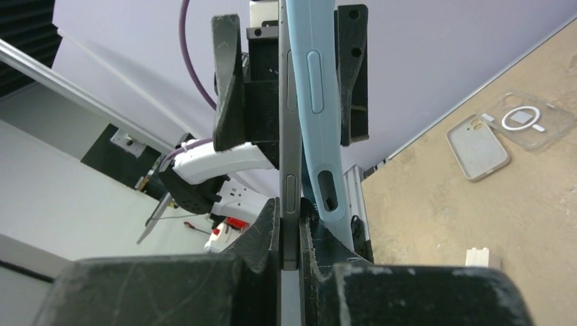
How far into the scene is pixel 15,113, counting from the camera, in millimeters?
Somewhere near 2643 mm.
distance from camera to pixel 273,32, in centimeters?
Pixel 273,32 sits about 24.0 cm away.
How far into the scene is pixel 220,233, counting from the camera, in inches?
Its depth is about 39.7 in.
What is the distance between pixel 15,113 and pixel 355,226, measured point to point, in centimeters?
It's about 335.7 cm.
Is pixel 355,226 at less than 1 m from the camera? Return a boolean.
True
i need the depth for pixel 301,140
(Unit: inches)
About 4.1 in.
